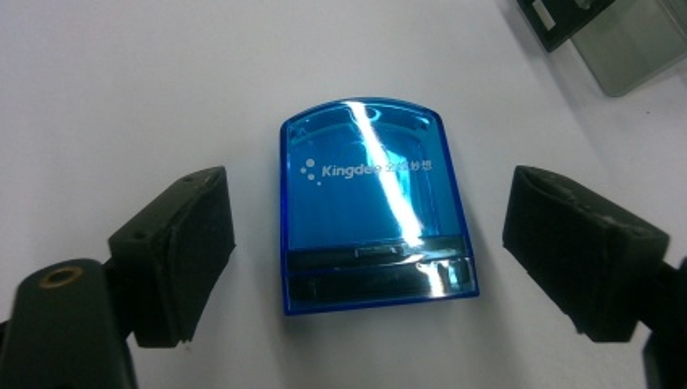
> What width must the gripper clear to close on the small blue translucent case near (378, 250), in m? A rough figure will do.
0.05 meters
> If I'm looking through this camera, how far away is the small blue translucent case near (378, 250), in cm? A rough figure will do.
9 centimeters
